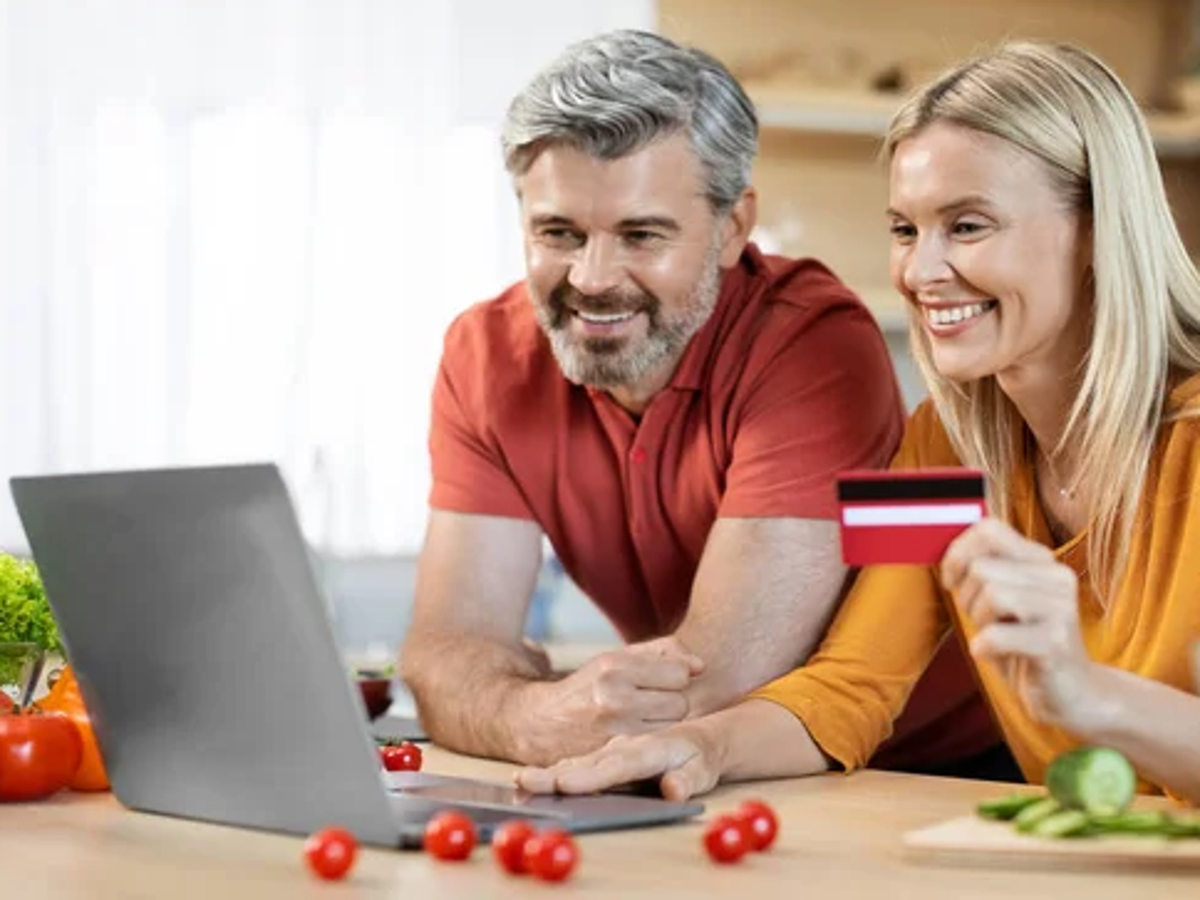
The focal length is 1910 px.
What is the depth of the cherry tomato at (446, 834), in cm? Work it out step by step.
Opposite edges: (422, 837), (478, 837)
Real size ~ 3.4 cm
Apparent size = 478 - 422 = 56 px
Distance from the camera = focal length * real size / apparent size = 1910 * 3.4 / 56 = 116.0 cm
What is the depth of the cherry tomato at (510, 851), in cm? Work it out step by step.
Opposite edges: (513, 820), (513, 875)
Real size ~ 3.3 cm
Apparent size = 875 - 820 = 55 px
Distance from the camera = focal length * real size / apparent size = 1910 * 3.3 / 55 = 114.6 cm
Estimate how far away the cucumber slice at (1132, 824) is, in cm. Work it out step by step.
Opposite edges: (1091, 821), (1164, 823)
Real size ~ 4.5 cm
Apparent size = sqrt((1164 - 1091)**2 + (823 - 821)**2) = 73 px
Distance from the camera = focal length * real size / apparent size = 1910 * 4.5 / 73 = 117.7 cm
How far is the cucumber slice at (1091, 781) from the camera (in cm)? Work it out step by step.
Opposite edges: (1045, 781), (1136, 781)
Real size ~ 5.8 cm
Apparent size = 1136 - 1045 = 91 px
Distance from the camera = focal length * real size / apparent size = 1910 * 5.8 / 91 = 121.7 cm
